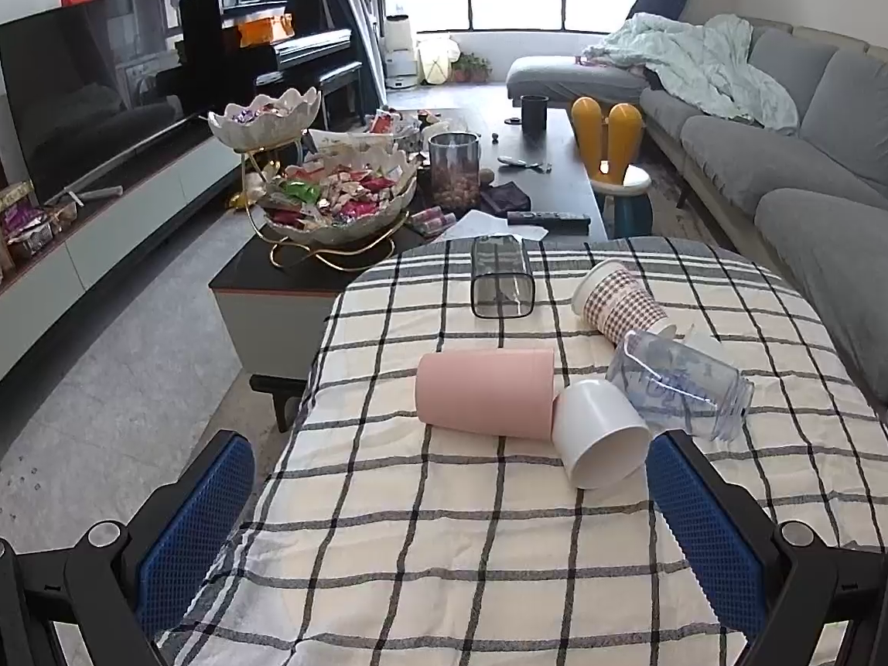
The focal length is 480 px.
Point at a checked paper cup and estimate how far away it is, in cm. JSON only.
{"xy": [619, 302], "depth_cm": 43.1}
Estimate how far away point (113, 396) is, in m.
1.093
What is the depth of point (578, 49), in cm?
417.8
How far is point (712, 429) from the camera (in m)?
0.358
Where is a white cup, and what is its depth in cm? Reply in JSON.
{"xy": [601, 444], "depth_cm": 30.0}
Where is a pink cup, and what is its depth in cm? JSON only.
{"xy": [485, 394], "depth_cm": 34.8}
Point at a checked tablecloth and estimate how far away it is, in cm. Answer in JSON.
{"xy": [456, 548], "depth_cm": 29.8}
